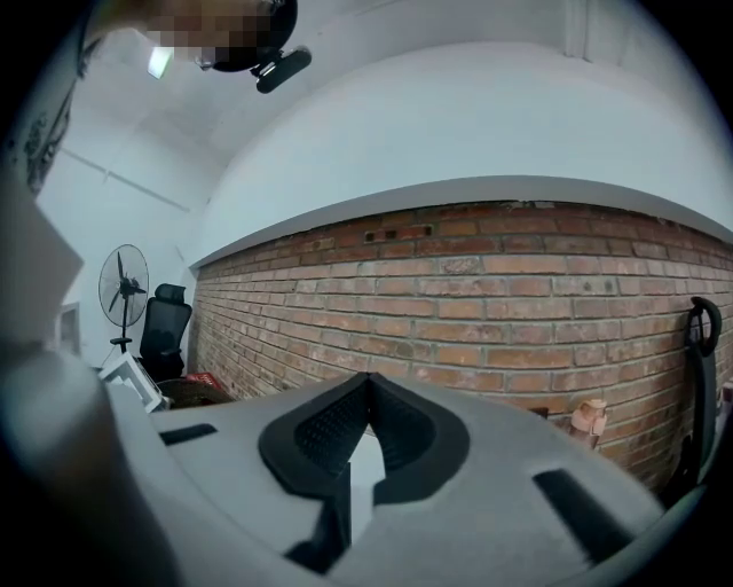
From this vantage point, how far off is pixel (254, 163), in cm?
Roughly 108.3 centimeters from the viewpoint.
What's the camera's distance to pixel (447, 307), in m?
Somewhere near 0.418 meters.
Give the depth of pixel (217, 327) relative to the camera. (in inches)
Its depth is about 39.8 inches.
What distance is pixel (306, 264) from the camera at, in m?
It's roughly 0.683 meters from the lens.
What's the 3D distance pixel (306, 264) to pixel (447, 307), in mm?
roughly 548 millimeters
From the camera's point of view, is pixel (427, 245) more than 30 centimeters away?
yes
